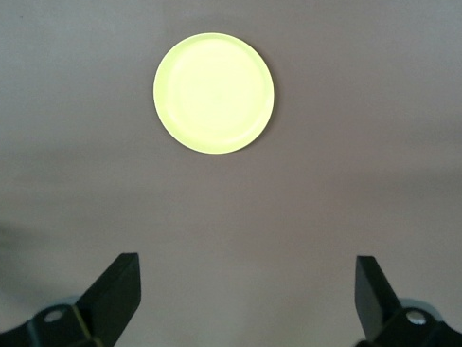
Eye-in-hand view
In the wrist camera frame, the gripper points at the yellow plate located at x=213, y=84 by going up.
The yellow plate is positioned to the gripper's left.
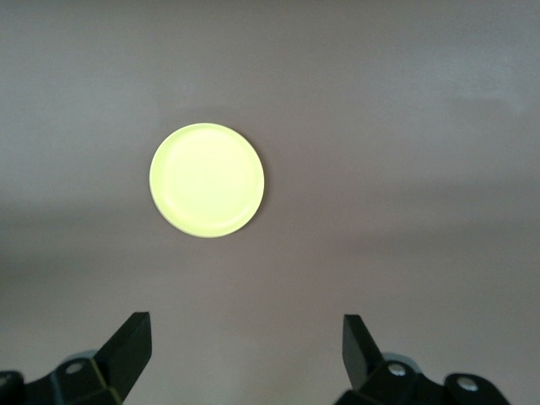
In the wrist camera frame, the gripper points at the yellow plate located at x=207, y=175 by going up.
The yellow plate is positioned to the gripper's left.
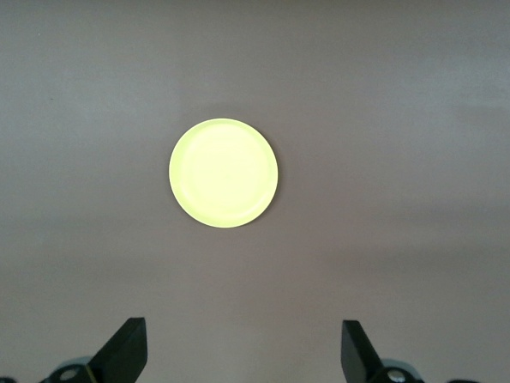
In the wrist camera frame, the gripper points at the yellow plate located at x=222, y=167 by going up.
The yellow plate is positioned to the gripper's left.
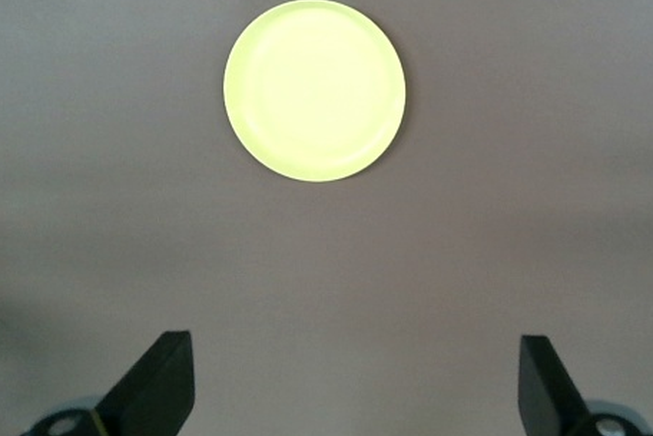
In the wrist camera frame, the gripper points at the yellow plate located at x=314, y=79 by going up.
The yellow plate is positioned to the gripper's left.
